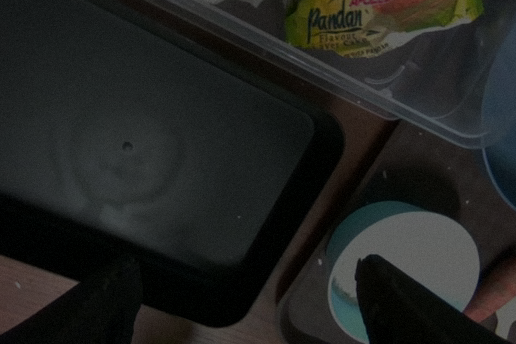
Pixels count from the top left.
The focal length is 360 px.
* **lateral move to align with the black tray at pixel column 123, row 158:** Left: 3.7 in.
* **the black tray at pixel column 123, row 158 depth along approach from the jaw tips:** 6.6 in.
